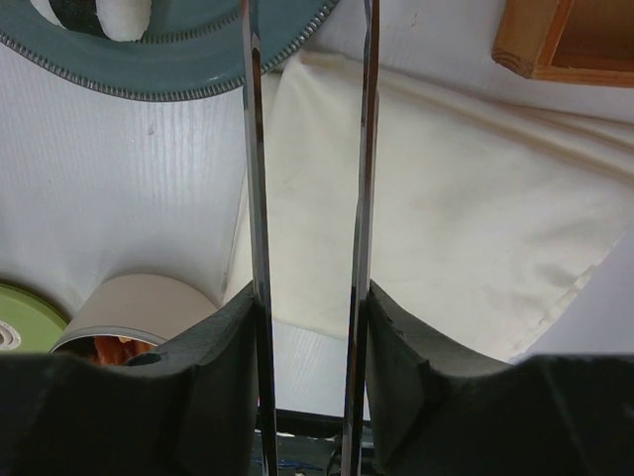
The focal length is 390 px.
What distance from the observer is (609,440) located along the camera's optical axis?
0.030 metres

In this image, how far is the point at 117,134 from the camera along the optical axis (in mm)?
232

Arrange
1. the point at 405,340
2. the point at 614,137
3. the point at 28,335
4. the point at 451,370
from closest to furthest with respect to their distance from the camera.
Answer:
the point at 451,370
the point at 405,340
the point at 614,137
the point at 28,335

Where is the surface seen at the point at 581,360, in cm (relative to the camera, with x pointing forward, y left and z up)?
(3.4, -2.3, -1.1)

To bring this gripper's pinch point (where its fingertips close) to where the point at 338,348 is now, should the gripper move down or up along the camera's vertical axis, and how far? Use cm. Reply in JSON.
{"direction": "down", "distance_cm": 8.0}

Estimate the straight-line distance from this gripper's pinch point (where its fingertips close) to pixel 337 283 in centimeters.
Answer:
13.1

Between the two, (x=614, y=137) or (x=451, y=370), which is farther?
(x=614, y=137)

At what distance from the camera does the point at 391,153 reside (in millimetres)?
216

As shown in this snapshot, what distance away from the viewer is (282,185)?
0.232 meters

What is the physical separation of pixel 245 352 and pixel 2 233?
0.911 feet

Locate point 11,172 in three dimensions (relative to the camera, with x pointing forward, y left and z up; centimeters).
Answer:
(24.8, 19.8, 4.3)

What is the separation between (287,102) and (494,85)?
0.115m

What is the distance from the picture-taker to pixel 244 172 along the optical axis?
0.246 m

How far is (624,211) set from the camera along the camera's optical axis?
0.738 ft

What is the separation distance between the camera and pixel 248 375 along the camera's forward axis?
0.097m

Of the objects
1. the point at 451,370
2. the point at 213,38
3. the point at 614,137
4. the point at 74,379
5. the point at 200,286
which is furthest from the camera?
the point at 200,286

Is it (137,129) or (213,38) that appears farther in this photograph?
(137,129)

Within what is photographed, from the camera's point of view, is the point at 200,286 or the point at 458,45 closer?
the point at 458,45

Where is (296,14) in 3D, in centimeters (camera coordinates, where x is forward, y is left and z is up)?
(17.9, 0.9, 10.5)

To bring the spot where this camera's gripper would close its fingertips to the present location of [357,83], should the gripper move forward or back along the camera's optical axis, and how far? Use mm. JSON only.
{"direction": "forward", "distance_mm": 45}

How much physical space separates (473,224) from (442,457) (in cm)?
20.3

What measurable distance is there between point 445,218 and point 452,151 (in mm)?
45

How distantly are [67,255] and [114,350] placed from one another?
80mm

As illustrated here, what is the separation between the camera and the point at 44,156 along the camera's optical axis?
241 mm

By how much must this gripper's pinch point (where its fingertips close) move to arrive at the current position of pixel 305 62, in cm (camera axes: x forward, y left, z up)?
(3.9, 0.4, 10.3)

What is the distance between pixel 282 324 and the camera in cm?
32.6

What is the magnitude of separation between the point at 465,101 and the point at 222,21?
132 millimetres
